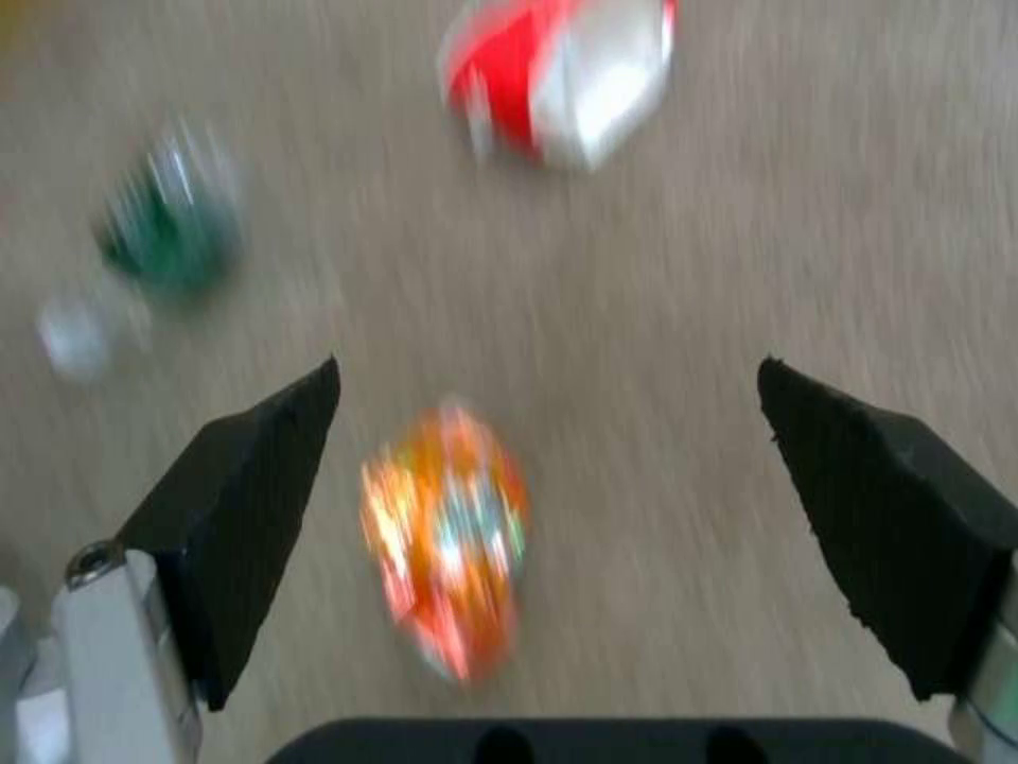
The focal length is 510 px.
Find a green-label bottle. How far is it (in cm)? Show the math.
Pixel: (171, 228)
Edges: (134, 281), (228, 153)
Apparent span = √((228 − 134)² + (281 − 153)²) = 159 px
True span ≈ 11.4 cm
Distance = focal length × true span / apparent span = 510 × 11.4 / 159 = 36.6 cm
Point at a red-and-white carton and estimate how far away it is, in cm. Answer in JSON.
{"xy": [556, 75], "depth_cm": 31.8}
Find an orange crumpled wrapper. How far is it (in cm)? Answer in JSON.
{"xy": [446, 535], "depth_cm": 24.6}
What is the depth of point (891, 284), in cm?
28.2
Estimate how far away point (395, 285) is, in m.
0.351
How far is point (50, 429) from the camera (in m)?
0.381
